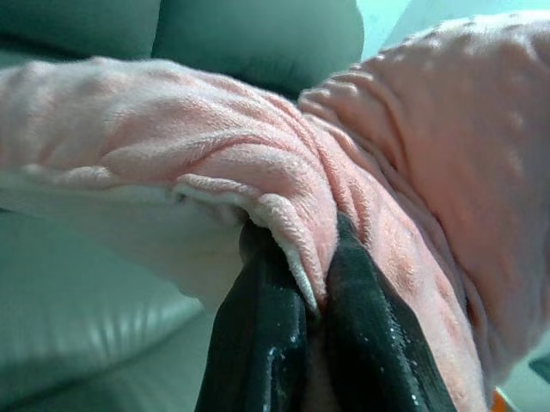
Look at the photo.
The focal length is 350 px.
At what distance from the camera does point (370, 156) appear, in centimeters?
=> roughly 16.8 cm
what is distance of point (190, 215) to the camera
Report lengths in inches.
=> roughly 3.6 in
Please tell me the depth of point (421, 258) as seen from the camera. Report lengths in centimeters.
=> roughly 11.6 cm
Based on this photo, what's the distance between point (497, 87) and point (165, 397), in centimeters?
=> roughly 47.0 cm
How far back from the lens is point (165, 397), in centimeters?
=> roughly 43.4 cm
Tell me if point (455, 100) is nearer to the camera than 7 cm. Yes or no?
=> no
